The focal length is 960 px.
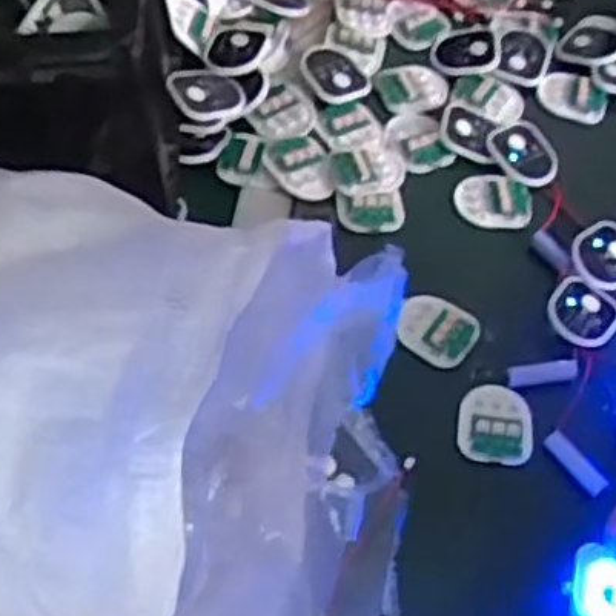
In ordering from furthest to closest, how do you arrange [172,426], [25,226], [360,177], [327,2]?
[327,2], [360,177], [25,226], [172,426]

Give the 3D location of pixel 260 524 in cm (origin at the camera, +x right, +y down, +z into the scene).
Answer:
(-2.8, 12.9, 56.3)

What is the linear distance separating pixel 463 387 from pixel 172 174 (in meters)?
0.27

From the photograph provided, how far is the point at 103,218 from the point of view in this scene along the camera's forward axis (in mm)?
492

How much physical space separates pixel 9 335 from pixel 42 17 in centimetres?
26.2

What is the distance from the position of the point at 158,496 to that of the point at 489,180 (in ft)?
1.56

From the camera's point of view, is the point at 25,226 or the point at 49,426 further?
the point at 25,226

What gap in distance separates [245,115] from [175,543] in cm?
47.2

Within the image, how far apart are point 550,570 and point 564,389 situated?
128 mm

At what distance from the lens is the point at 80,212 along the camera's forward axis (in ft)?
1.60

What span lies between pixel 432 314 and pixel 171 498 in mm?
352

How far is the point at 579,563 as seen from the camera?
588 mm

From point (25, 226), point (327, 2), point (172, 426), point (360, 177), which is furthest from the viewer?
point (327, 2)

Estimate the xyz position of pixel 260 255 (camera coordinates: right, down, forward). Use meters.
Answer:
(-0.022, -0.024, 0.463)

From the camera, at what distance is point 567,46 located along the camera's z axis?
2.829ft

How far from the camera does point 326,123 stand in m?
0.78

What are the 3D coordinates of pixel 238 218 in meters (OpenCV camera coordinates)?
(-0.053, -0.068, 0.759)

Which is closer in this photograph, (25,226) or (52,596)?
(52,596)

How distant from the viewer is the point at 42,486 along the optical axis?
392mm

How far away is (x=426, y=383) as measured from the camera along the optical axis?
0.67m

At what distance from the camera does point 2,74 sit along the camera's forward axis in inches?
23.51

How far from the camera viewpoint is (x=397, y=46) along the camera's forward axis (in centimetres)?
84.6
